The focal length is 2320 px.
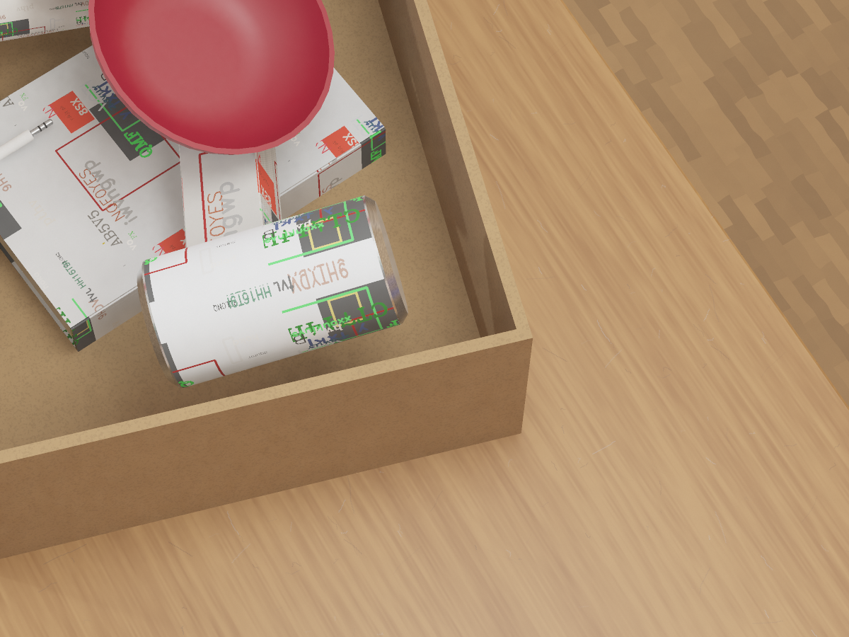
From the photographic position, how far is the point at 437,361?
3.716 ft

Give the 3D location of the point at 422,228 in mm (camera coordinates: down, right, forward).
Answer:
(-50, -1, 1296)

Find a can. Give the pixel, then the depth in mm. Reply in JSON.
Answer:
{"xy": [271, 292], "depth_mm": 1112}

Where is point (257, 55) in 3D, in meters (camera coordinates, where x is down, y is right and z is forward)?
(-0.142, -0.090, 1.248)

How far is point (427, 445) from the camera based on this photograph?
48.27 inches

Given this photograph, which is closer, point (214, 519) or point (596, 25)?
point (214, 519)

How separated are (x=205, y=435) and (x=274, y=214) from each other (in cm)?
14.8

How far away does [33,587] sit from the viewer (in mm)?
1205

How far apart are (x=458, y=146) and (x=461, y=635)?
0.826ft

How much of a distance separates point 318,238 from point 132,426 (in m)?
0.127

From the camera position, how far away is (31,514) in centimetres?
117.0

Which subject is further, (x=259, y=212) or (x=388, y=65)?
(x=388, y=65)

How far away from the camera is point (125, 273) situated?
1.249 metres

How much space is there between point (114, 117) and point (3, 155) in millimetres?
65

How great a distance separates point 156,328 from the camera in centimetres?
111.4

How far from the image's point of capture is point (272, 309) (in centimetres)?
111.3

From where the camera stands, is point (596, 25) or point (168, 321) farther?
point (596, 25)

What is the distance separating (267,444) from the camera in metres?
1.169
